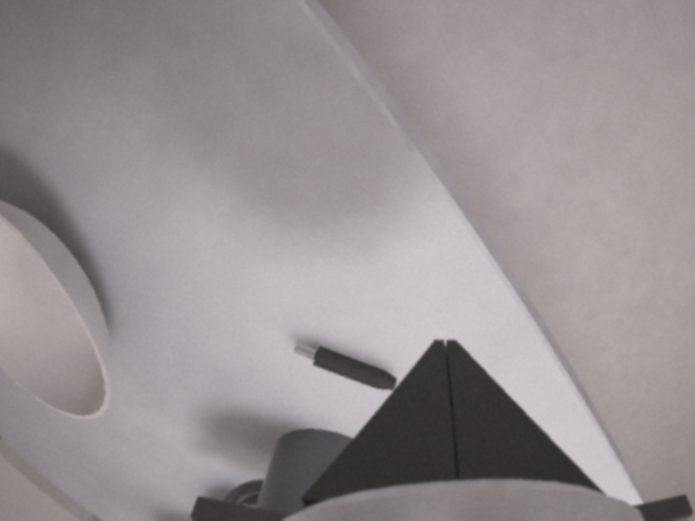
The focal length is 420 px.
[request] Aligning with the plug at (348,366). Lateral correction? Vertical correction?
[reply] 0.040 m to the left, 0.058 m down
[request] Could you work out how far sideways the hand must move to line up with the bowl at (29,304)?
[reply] 0.270 m to the left
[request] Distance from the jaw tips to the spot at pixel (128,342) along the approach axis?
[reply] 0.064 m
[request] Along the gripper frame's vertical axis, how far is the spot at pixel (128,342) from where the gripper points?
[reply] 0.066 m down
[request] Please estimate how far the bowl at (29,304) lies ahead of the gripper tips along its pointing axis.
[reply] 0.062 m
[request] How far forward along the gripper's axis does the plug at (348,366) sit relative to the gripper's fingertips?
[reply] 0.051 m
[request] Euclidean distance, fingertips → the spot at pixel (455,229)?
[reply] 0.060 m
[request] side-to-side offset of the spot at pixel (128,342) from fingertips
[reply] 0.183 m to the left
